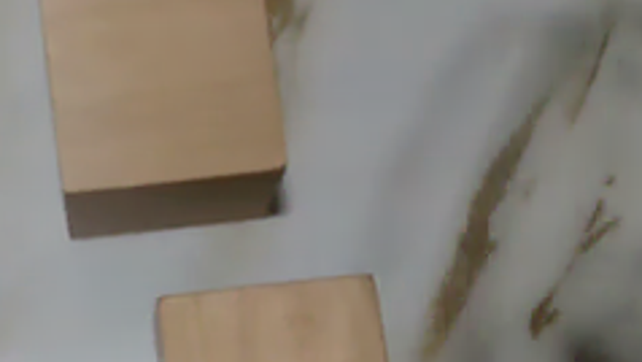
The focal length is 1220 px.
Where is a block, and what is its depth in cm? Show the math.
Location: (171, 133)
Edge pixels: (55, 111), (277, 85)
Size in the image = sqrt((277 - 55)**2 + (111 - 85)**2) = 224 px
True size ~ 4.9 cm
Depth = focal length * true size / size in the image = 1220 * 4.9 / 224 = 26.7 cm
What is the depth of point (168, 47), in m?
0.269
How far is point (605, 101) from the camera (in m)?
0.323
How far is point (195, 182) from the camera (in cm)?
26.9
